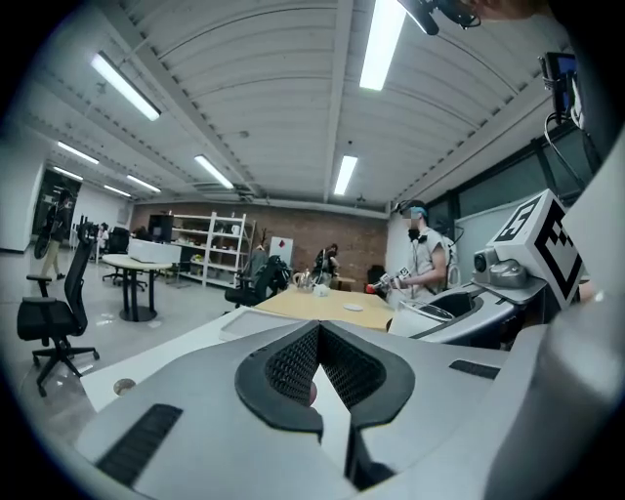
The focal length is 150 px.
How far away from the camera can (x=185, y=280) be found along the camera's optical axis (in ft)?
10.480

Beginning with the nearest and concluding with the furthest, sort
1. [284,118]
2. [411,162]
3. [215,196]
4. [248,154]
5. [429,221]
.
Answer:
[284,118]
[411,162]
[248,154]
[429,221]
[215,196]

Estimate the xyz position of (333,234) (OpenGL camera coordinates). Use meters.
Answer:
(0.448, 0.359, -4.012)

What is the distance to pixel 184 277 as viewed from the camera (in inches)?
132.65

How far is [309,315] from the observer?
0.824 m

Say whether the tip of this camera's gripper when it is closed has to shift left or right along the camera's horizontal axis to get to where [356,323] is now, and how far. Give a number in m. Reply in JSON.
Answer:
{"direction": "right", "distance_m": 0.218}

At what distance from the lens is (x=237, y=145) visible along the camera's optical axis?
2103mm

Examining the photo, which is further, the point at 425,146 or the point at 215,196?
the point at 215,196

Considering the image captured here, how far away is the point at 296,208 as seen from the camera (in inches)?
160.65

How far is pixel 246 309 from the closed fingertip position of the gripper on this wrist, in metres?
0.797

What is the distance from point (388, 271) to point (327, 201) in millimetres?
2531

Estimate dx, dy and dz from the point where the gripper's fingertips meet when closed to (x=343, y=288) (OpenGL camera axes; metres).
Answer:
(0.676, -1.012, -3.655)

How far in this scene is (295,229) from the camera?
158.53 inches

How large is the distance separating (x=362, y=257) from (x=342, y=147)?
277.9 centimetres

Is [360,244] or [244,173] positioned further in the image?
[360,244]

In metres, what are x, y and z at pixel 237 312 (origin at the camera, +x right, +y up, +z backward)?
(-0.405, -0.328, -0.669)

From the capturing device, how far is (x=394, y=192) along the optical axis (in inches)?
124.57

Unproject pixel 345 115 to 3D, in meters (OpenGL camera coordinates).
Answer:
(0.345, 1.628, -1.444)

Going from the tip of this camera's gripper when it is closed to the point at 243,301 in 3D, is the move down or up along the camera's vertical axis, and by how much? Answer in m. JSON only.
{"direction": "down", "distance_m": 0.649}

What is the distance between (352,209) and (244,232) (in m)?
2.856

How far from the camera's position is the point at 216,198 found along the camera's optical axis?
3.981 meters

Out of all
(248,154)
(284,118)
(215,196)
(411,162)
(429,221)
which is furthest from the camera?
(215,196)

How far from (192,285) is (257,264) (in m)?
1.831

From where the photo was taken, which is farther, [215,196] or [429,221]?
[215,196]

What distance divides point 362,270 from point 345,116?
136.17 inches

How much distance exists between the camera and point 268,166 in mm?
2765

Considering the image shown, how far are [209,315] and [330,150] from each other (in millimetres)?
3103
